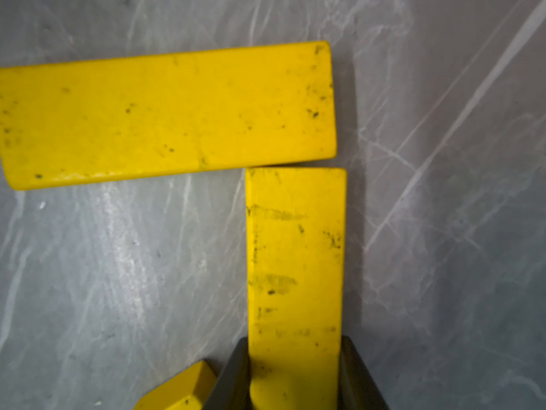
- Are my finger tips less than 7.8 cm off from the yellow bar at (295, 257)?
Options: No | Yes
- Yes
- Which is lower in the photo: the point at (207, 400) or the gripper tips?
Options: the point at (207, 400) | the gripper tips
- the point at (207, 400)
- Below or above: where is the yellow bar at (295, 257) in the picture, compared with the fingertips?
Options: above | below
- above
